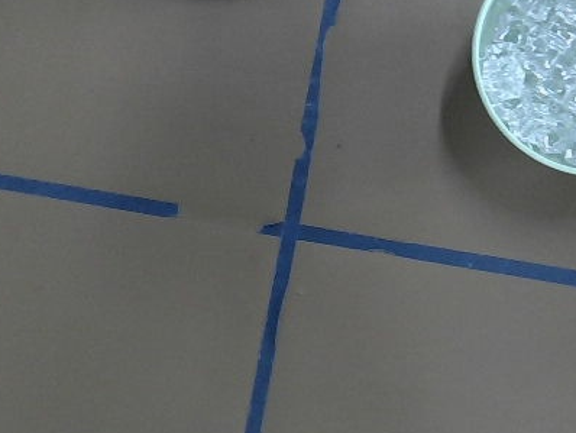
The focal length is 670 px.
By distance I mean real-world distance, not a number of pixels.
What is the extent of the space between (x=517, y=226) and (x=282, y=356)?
0.17 m

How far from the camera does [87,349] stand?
438 millimetres

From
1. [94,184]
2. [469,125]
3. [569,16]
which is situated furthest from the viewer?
[94,184]

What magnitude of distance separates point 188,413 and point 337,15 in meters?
0.26

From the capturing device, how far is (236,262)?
0.42 metres

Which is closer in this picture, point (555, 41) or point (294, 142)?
point (555, 41)

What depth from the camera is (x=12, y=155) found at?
443mm

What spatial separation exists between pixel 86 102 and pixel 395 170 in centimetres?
20.2

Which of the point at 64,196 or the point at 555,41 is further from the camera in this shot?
the point at 64,196

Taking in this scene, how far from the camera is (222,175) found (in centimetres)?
42.5

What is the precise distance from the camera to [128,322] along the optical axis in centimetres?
43.4

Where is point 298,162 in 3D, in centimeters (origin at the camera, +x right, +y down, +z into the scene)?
(0.7, -3.4, 41.9)

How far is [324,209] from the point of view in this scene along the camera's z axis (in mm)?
417

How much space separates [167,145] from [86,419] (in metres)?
0.18

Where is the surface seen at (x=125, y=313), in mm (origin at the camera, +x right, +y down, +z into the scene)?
(-101, 60, 435)

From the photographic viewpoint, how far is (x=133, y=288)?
43.4 centimetres

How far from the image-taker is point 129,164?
0.43 m

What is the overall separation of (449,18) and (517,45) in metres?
0.06

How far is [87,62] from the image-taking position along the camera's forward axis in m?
0.44

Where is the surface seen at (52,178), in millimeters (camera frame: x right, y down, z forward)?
(-148, -24, 440)

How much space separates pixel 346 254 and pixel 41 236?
0.19 meters

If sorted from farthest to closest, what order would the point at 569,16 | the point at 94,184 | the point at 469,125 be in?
the point at 94,184 → the point at 469,125 → the point at 569,16

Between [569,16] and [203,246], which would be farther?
[203,246]
